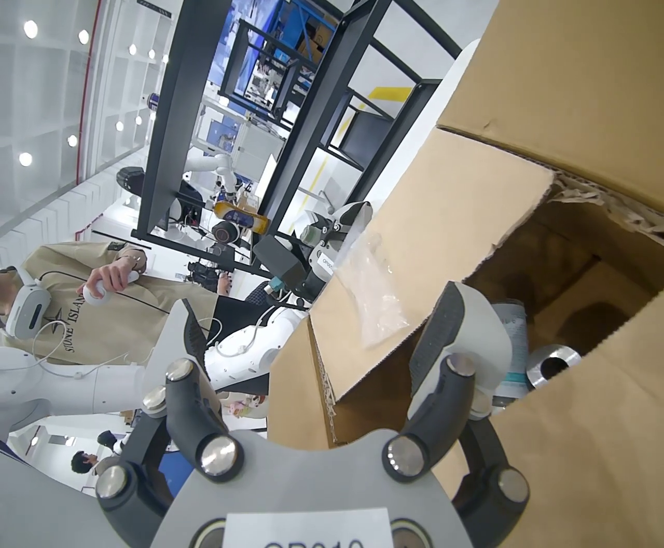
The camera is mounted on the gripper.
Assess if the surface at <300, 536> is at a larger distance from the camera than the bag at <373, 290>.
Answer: No.
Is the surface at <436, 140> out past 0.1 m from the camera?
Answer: Yes.
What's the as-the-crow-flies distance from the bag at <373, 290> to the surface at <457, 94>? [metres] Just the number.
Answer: 0.168
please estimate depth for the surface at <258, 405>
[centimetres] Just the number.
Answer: 106.4
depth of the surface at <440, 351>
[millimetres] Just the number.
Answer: 79
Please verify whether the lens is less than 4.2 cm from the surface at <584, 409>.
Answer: No.
